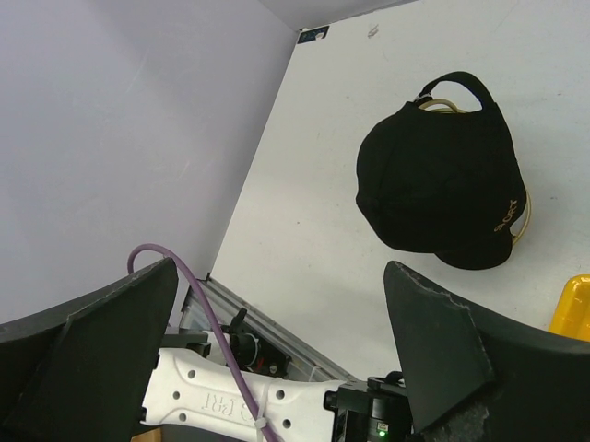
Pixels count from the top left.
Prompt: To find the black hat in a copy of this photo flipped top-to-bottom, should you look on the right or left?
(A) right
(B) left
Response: A

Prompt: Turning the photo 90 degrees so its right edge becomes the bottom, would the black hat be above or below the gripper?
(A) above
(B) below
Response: B

